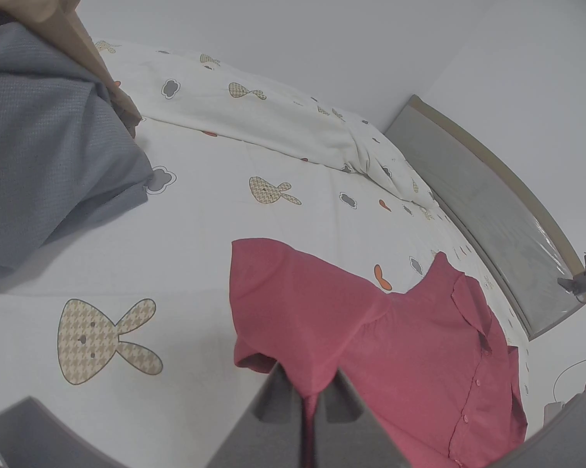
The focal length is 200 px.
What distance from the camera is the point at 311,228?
28.1 cm

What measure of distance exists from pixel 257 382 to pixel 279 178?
293 millimetres

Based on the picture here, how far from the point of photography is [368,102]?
975 mm

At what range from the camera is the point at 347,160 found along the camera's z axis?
49.9 cm

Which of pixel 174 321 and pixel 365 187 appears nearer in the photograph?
pixel 174 321

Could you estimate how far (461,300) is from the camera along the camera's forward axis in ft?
1.095

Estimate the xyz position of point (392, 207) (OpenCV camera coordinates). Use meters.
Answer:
(0.269, -0.073, 0.504)

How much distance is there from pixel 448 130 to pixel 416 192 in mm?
708

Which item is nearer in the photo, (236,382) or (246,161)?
(236,382)

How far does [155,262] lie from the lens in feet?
0.507

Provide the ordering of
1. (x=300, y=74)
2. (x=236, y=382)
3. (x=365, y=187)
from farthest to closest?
(x=300, y=74) > (x=365, y=187) > (x=236, y=382)

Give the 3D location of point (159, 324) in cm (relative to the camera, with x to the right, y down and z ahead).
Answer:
(-9.9, 6.6, 12.5)

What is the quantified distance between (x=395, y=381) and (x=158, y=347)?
0.215 m

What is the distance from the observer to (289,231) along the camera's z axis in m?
0.255

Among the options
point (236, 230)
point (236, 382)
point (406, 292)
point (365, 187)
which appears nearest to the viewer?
point (236, 382)

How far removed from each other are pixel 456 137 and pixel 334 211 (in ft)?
3.537

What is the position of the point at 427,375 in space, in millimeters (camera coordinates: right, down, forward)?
(158, 168, 175)

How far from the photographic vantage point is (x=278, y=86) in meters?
0.649

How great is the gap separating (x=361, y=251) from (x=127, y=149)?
322 millimetres

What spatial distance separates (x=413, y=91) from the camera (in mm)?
1002

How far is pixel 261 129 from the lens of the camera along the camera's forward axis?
1.275ft

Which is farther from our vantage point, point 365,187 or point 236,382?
point 365,187

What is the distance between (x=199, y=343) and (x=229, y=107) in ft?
1.342
